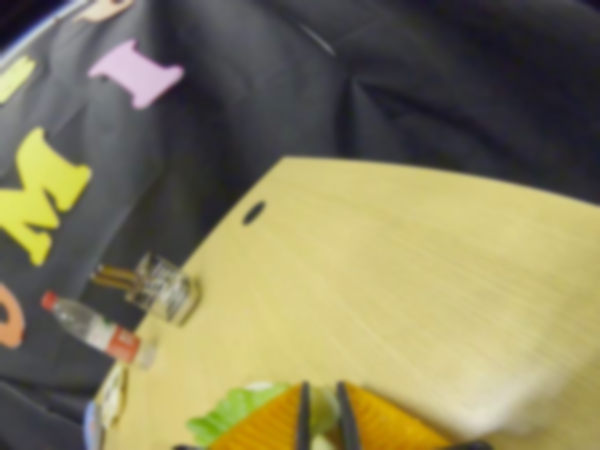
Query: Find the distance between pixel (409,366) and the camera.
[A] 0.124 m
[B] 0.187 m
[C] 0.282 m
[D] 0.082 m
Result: A
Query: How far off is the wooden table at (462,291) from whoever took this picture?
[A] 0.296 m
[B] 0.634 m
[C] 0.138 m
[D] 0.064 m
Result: C
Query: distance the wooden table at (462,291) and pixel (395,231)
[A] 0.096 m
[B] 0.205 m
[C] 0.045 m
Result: A
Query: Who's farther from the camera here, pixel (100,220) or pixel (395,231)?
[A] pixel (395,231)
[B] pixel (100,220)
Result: B
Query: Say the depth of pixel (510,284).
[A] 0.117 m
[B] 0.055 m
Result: A
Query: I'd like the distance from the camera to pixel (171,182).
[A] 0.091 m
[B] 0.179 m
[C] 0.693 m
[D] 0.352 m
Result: C
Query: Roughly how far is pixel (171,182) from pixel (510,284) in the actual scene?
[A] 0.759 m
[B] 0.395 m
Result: A
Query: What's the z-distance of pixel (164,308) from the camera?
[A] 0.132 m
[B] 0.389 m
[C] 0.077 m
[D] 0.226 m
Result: B
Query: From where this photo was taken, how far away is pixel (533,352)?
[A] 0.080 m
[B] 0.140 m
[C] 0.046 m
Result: A
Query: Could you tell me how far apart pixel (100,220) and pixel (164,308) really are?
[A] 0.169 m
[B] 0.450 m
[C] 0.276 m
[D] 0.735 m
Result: B
